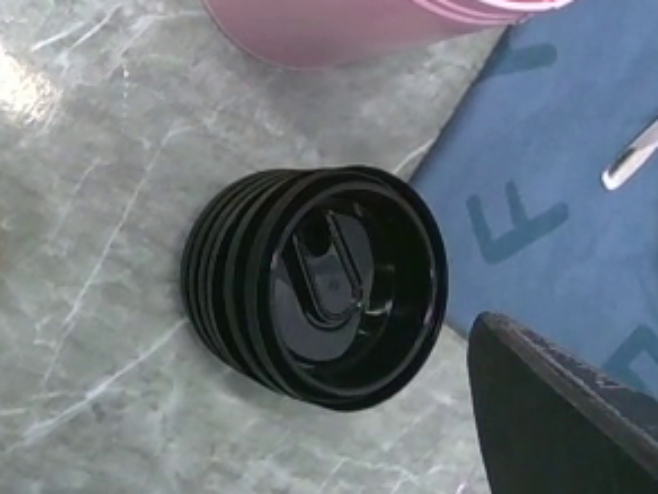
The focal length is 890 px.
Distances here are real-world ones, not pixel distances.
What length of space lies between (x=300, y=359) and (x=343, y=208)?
0.06 meters

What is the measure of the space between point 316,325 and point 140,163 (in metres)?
0.11

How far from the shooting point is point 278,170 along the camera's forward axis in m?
0.36

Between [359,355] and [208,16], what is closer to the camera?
[359,355]

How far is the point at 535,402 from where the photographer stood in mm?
119

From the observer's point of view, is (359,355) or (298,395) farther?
(359,355)

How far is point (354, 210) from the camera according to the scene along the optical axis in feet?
1.13

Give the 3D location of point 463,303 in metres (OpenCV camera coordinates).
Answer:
(0.064, 0.027, 0.436)

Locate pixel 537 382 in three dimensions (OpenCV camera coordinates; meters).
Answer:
(0.027, 0.018, 0.118)

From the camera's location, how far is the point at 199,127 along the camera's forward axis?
381 mm

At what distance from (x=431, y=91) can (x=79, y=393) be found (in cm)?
21.5

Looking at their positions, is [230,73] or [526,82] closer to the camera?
[230,73]

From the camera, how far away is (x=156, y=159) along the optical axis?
374 millimetres

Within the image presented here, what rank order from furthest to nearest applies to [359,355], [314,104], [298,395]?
[314,104]
[359,355]
[298,395]

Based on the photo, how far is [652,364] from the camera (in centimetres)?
49.1

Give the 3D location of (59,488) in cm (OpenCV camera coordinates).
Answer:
(-11.4, 10.2, 36.7)

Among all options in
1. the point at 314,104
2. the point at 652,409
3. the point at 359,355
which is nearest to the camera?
the point at 652,409

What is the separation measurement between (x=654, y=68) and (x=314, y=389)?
0.909 ft

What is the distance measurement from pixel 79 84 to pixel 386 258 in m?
0.14

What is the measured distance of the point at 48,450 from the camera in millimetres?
364

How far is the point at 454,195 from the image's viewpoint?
42.7 cm

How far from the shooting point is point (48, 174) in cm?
35.5
